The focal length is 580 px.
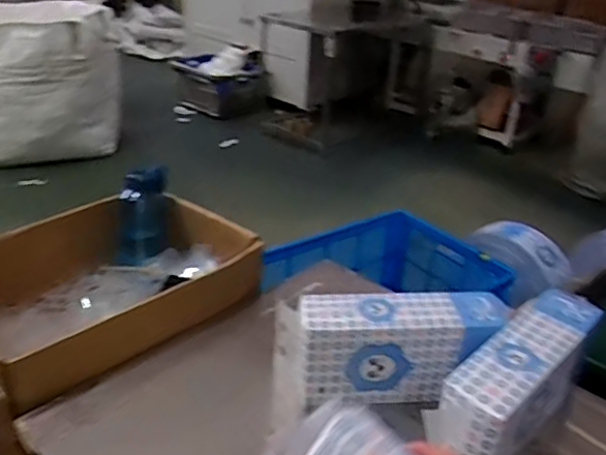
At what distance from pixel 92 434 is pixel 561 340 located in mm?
744

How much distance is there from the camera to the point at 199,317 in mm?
1141

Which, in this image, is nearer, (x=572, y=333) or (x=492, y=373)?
(x=492, y=373)

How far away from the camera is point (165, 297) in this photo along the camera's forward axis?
1098mm

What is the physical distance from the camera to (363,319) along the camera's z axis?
940 millimetres

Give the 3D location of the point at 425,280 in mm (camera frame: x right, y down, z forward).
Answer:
(610, 265, 2893)

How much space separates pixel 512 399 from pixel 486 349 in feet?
0.349

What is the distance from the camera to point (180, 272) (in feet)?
4.745

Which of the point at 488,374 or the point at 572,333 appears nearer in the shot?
the point at 488,374

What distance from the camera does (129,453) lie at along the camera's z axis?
862mm

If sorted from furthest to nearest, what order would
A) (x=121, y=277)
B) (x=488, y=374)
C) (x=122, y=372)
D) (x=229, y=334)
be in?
(x=121, y=277)
(x=229, y=334)
(x=122, y=372)
(x=488, y=374)

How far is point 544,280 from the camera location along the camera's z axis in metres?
2.674

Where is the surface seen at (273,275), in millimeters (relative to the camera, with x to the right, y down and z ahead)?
(-116, 189, 2286)

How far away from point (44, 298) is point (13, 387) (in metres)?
0.424

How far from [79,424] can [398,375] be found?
0.515 m

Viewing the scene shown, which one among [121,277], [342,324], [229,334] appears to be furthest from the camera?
[121,277]

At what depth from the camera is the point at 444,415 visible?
81.1 centimetres

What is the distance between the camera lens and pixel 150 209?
1448mm

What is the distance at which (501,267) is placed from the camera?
242.5 centimetres

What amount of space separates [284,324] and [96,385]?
33.4 centimetres

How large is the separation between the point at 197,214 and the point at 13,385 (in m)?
0.578

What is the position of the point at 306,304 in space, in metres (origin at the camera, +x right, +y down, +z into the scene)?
(0.006, 0.129, 0.971)

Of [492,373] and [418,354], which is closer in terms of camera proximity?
[492,373]
